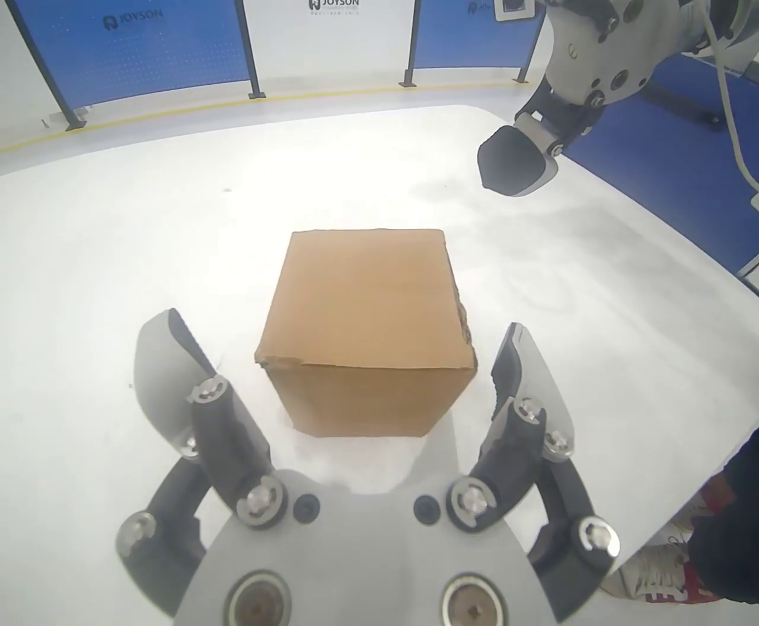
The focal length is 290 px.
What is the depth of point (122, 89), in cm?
205.8
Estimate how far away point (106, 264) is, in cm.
24.3
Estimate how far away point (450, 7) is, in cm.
228.7
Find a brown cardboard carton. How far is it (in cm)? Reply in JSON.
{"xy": [364, 348], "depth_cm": 10.4}
